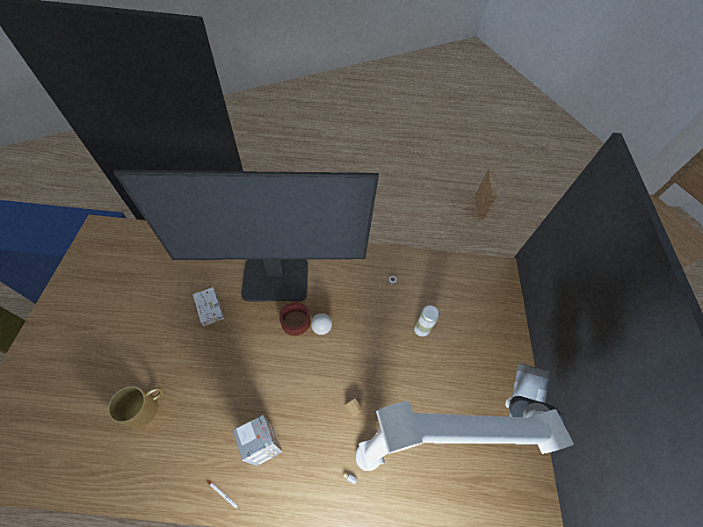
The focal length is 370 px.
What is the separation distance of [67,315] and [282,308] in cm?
68.6

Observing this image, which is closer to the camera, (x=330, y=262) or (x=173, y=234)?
(x=173, y=234)

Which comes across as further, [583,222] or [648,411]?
[583,222]

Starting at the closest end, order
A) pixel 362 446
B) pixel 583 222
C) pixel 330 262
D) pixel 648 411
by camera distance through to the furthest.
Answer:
pixel 648 411
pixel 362 446
pixel 583 222
pixel 330 262

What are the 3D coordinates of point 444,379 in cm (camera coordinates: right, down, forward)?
(28.4, 35.7, 113.4)

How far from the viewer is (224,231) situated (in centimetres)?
103.2

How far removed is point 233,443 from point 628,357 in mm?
988

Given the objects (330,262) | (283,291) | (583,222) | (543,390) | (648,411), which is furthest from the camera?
(330,262)

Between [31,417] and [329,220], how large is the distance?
0.986 meters

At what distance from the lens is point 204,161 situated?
1.938m

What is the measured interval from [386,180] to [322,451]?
6.945ft

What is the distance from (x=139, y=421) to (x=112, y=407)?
3.10 inches

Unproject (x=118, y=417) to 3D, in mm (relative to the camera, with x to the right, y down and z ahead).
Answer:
(-623, 412, 986)

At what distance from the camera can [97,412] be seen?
103.4 centimetres

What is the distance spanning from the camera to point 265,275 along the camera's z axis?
1.280 meters

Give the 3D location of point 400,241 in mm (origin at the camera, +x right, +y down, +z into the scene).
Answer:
(327, -144, 2477)

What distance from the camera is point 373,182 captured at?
88.9cm

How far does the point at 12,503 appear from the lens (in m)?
0.916

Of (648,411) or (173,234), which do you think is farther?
(173,234)

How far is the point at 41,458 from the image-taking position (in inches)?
38.15

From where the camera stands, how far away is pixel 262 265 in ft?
4.263

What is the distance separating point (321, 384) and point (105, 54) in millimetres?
1549

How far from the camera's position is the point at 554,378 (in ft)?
3.482
